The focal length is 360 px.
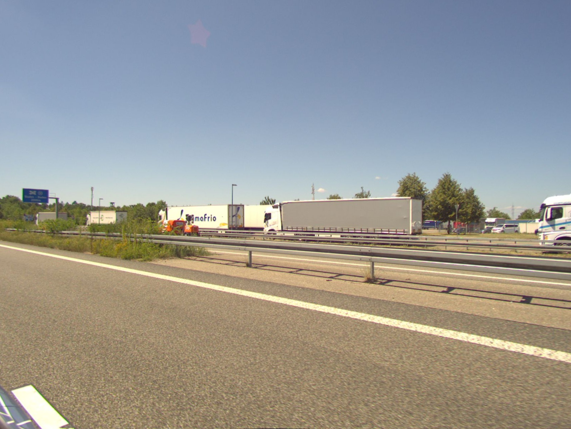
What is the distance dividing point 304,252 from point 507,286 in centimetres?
451

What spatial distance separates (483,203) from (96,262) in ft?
209

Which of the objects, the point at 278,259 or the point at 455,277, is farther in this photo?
the point at 278,259

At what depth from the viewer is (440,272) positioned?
1009cm

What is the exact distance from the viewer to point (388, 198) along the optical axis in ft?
99.0

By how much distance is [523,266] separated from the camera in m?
6.06

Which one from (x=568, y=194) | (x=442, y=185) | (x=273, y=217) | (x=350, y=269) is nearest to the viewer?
(x=350, y=269)

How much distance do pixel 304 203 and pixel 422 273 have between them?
86.7ft

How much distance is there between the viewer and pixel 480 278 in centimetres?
895

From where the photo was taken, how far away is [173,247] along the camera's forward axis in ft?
44.0

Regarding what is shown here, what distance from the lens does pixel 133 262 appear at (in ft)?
38.0

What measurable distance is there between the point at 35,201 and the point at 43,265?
80364mm

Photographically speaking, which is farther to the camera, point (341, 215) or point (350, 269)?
point (341, 215)

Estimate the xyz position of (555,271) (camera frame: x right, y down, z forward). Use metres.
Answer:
(4.28, 0.88, 5.75)

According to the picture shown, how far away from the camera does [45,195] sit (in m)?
77.8

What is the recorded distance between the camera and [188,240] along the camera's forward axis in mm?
12196

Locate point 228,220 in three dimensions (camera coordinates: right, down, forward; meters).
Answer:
(-6.84, 0.71, 42.86)

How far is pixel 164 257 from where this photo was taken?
41.7 ft

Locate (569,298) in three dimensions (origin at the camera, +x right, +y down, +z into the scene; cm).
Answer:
(507, 146, 646)

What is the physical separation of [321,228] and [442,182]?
23693 mm

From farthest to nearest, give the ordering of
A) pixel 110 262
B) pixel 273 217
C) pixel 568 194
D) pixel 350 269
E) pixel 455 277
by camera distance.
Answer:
pixel 273 217 → pixel 568 194 → pixel 110 262 → pixel 350 269 → pixel 455 277

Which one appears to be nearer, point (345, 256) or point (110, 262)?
point (345, 256)

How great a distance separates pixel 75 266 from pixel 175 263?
2974mm
